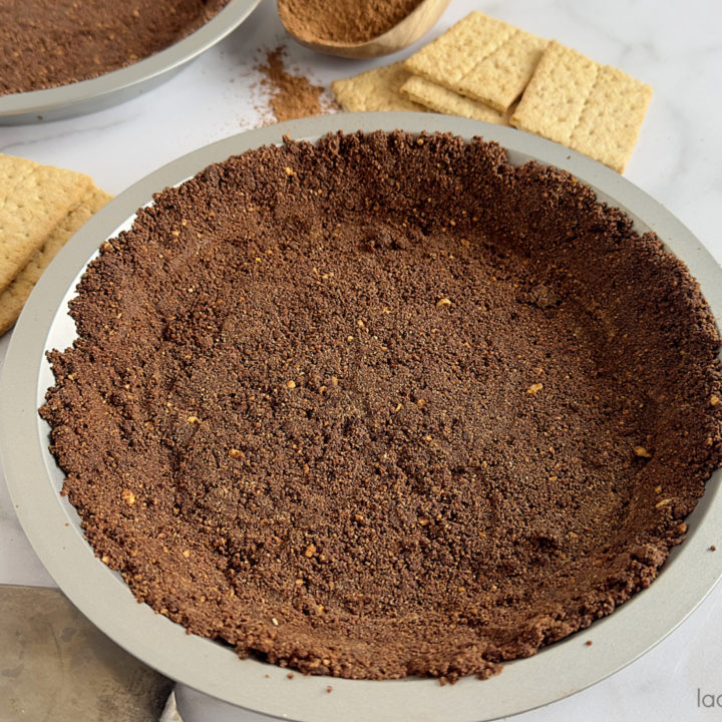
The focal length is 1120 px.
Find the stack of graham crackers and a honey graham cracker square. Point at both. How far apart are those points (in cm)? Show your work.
Stack of graham crackers: pixel (511, 87), depth: about 53.9 cm
Honey graham cracker square: pixel (584, 106), depth: about 53.5 cm
Gap in the image plane: about 3.5 cm
Depth gap = 53.9 - 53.5 = 0.4 cm
Straight-line distance = sqrt(gap in the image plane^2 + depth gap^2) = sqrt(3.5^2 + 0.4^2) = 3.5 cm
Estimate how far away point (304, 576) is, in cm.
42.4
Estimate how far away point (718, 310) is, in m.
0.446
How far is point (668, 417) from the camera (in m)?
0.443
